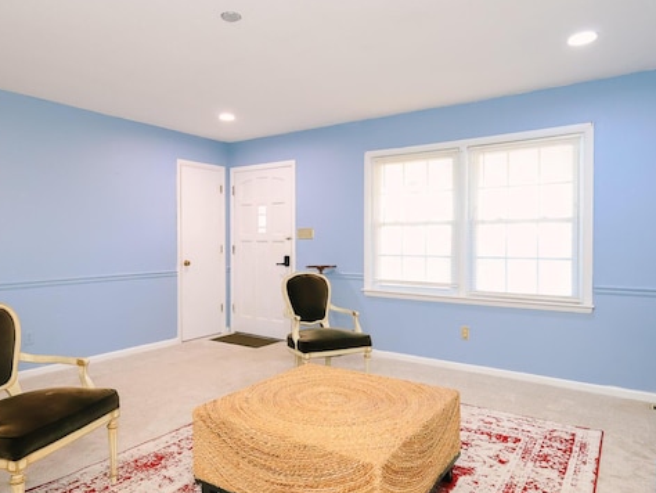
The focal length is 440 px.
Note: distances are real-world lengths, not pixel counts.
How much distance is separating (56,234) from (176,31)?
8.26 ft

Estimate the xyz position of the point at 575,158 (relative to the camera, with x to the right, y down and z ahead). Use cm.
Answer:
(205, -72, 369)

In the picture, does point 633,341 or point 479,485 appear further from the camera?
point 633,341

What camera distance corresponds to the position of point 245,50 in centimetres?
309

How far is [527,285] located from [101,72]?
3918 millimetres

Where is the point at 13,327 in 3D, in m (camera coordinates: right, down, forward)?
(-1.65, 0.43, 2.33)

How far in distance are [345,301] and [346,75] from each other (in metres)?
2.41

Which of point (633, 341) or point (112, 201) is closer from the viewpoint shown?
point (633, 341)

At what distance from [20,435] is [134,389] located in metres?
1.94

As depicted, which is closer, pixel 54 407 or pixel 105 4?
pixel 54 407

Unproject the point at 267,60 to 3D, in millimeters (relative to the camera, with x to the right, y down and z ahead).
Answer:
(-433, -1336, 3261)

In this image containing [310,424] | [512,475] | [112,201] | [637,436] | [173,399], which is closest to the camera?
[310,424]

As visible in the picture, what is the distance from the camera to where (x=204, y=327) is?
18.5ft

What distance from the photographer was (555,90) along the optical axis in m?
3.75

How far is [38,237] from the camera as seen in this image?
414 centimetres

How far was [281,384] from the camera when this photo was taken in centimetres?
237

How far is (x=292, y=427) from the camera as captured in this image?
1.82 metres

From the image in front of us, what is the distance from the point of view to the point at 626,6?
2476 mm

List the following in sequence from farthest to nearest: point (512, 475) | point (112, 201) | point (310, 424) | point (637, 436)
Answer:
1. point (112, 201)
2. point (637, 436)
3. point (512, 475)
4. point (310, 424)

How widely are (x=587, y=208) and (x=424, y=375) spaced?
1.96 meters

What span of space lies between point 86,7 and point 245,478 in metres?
2.59

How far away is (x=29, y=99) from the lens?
13.4ft

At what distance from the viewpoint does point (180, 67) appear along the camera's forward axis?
3.39m
